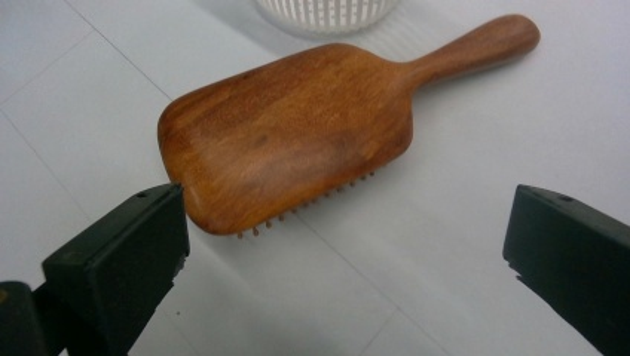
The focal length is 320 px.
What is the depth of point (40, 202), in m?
0.21
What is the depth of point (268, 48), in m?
0.23
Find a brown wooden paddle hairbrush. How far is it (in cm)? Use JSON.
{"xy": [297, 140], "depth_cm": 15.8}
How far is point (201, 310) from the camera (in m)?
0.18
